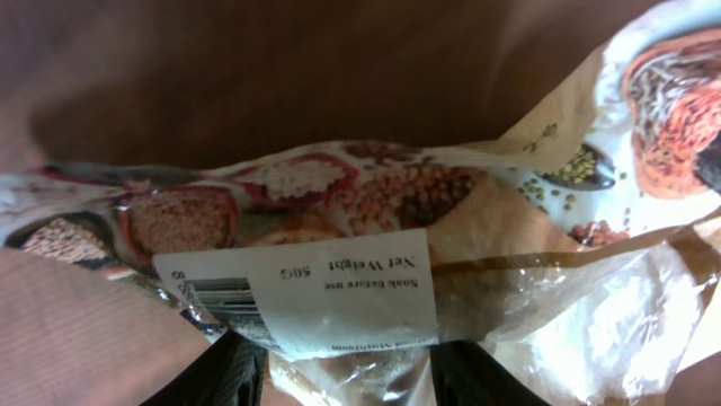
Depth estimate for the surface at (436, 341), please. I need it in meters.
0.082 meters
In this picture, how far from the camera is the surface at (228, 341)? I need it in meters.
0.075 meters
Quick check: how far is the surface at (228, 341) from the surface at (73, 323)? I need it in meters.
0.058 meters
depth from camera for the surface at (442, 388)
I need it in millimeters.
84 millimeters
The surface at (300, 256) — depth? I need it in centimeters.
7.4 centimeters
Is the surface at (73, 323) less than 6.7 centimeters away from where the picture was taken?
nope
